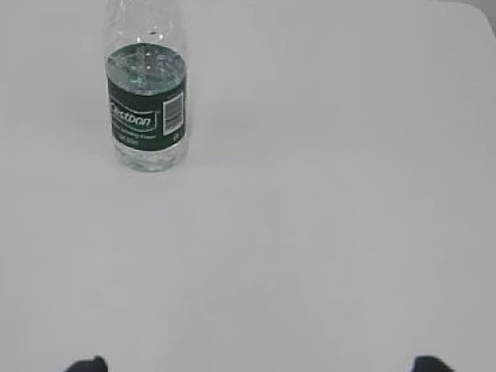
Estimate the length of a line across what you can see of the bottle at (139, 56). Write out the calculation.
Actual size ≈ 5.5 cm
Endpoints: (104, 57), (186, 56)
Size in pixels = √((186 - 104)² + (57 - 56)²) = 82 px
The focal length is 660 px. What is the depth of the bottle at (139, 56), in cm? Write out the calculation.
Depth = focal length × actual size / size in pixels = 660 × 5.5 / 82 = 44.3 cm
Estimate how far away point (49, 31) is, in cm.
62.6
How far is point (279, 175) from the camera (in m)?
0.530
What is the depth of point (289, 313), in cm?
44.4
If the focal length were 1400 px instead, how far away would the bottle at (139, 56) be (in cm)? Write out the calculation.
Depth = focal length × actual size / size in pixels = 1400 × 5.5 / 82 = 93.9 cm
